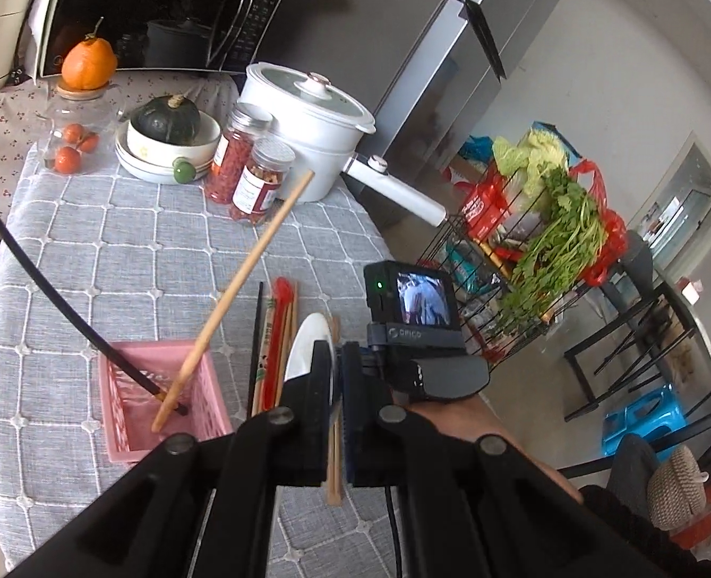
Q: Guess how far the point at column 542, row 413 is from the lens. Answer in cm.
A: It's roughly 110.7 centimetres from the lens.
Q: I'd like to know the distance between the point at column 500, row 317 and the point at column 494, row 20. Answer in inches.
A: Straight line: 27.7 inches.
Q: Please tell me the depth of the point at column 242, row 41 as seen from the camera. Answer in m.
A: It's 0.481 metres away.
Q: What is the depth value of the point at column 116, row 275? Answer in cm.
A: Roughly 27.9 centimetres.
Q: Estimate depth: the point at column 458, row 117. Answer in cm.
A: Estimated at 94.5 centimetres.
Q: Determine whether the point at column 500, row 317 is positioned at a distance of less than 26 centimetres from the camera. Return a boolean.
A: False
